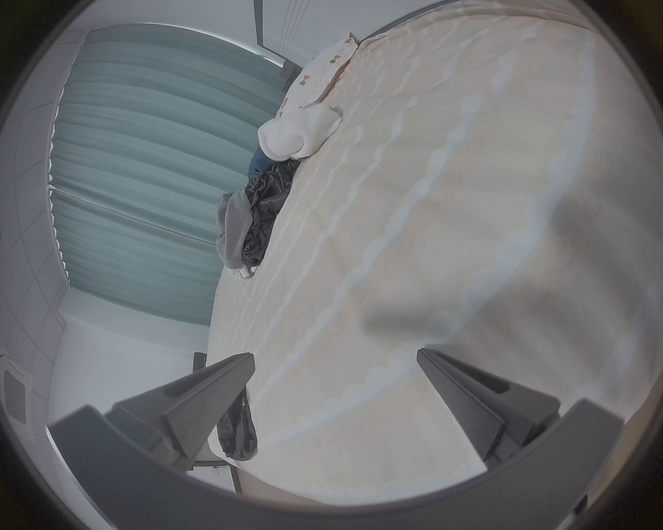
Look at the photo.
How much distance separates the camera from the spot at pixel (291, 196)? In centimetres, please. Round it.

About 37 cm.

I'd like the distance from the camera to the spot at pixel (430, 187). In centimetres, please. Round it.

About 11 cm.

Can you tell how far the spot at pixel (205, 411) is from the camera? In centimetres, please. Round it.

About 5 cm.

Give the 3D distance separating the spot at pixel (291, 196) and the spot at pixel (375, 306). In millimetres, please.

About 326 mm.

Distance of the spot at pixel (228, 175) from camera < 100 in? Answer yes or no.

Yes.

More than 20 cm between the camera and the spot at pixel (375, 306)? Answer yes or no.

No.

